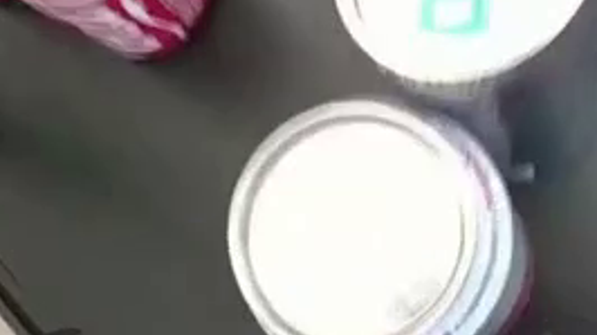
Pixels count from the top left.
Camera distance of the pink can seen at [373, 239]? approx. 6.4 inches
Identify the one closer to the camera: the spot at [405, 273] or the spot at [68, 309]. the spot at [405, 273]
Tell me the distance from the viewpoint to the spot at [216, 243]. approx. 12.2 inches
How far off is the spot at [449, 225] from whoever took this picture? approx. 6.2 inches
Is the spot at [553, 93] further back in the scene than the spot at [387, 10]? yes
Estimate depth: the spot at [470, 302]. approx. 6.2 inches
